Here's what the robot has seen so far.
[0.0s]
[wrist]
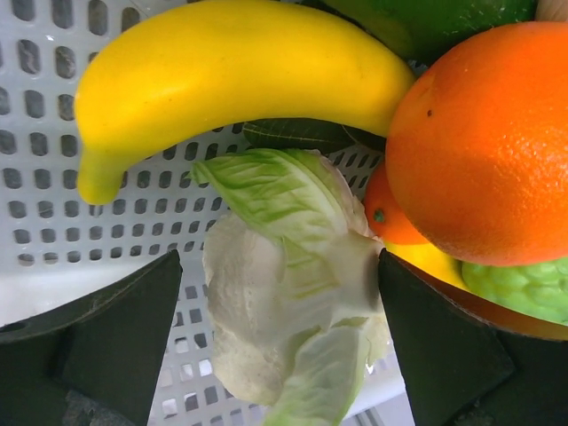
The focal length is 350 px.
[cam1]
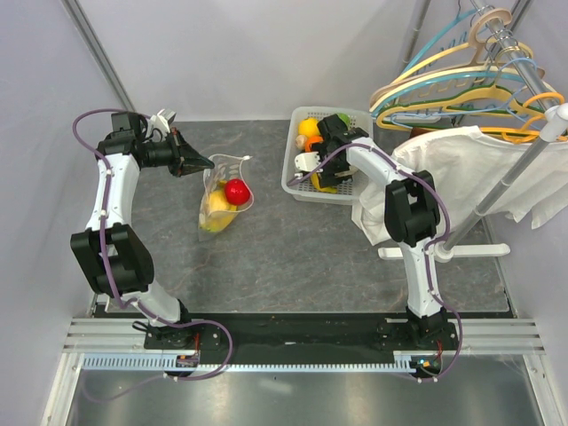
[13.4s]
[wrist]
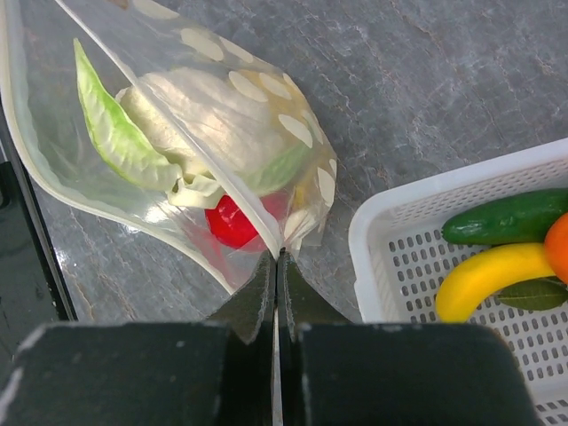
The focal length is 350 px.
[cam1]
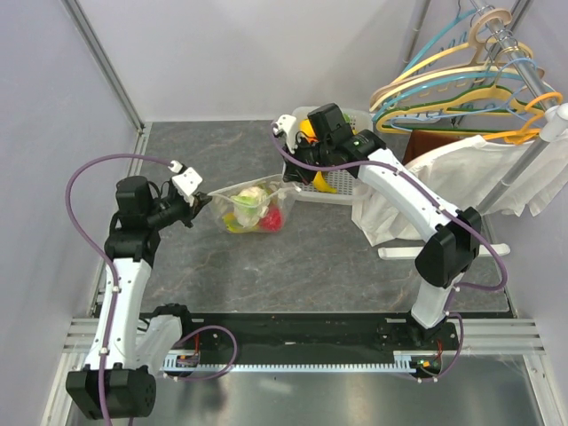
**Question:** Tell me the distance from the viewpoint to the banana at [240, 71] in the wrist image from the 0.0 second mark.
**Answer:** 3.9 inches

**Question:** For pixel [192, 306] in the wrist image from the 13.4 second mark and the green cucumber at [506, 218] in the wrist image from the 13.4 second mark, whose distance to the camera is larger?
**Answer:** pixel [192, 306] in the wrist image from the 13.4 second mark

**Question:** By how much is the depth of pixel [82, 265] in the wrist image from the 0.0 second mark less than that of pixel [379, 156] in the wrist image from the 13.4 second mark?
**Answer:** 7.8 inches

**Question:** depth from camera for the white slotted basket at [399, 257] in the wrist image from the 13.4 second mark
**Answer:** 14.1 inches

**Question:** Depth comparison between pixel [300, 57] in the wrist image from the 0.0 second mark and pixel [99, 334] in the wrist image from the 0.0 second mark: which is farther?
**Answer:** pixel [300, 57] in the wrist image from the 0.0 second mark

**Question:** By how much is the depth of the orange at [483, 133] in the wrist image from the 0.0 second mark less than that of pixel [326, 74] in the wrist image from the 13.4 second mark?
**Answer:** 11.5 inches

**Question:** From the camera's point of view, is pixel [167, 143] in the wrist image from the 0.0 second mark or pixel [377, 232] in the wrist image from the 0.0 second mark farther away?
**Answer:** pixel [377, 232] in the wrist image from the 0.0 second mark

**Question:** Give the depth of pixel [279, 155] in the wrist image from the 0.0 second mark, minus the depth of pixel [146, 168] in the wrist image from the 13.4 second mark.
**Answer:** -1.6 inches

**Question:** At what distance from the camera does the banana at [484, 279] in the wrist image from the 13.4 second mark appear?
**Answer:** 12.5 inches

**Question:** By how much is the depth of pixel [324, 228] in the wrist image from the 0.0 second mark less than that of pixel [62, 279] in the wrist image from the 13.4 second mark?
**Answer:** 10.5 inches

